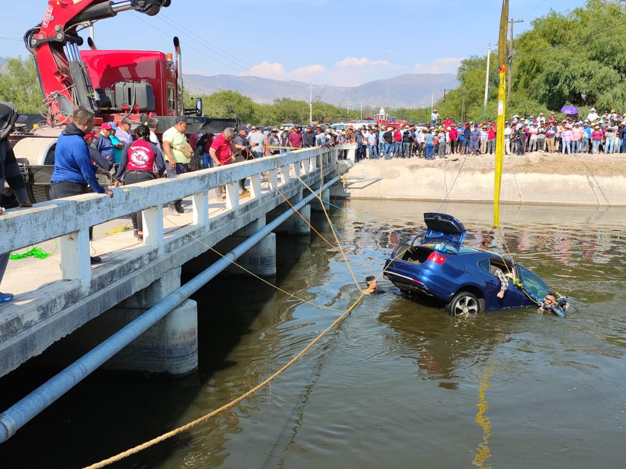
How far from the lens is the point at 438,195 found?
93.5ft

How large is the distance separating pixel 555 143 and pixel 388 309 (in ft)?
81.1

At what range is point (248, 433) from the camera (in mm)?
6374

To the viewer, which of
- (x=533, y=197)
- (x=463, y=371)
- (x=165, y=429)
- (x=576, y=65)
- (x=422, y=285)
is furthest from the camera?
(x=576, y=65)

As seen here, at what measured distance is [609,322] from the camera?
1053cm

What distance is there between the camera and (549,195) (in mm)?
27980

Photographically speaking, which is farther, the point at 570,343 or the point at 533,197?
the point at 533,197

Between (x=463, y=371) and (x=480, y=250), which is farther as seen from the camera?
(x=480, y=250)

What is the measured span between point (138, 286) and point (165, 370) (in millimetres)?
1314

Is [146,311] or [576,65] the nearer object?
[146,311]

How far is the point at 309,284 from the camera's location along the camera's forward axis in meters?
12.8

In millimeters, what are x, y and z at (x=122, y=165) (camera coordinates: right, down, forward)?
(-2703, -980, 9106)

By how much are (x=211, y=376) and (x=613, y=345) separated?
5.91 meters

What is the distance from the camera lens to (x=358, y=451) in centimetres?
611

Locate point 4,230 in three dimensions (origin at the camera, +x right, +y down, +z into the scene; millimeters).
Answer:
(-2166, -29, 4507)

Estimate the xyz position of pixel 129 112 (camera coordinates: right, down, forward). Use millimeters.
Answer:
(-3772, -2498, 13139)

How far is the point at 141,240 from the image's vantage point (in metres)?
7.90

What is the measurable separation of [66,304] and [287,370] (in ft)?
11.5

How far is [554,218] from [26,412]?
21.9 metres

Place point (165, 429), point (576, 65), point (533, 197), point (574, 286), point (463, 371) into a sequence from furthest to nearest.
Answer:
point (576, 65) → point (533, 197) → point (574, 286) → point (463, 371) → point (165, 429)

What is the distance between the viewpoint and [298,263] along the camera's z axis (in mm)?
14835

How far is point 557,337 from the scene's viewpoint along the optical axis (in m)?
9.66

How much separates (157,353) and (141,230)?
5.55ft
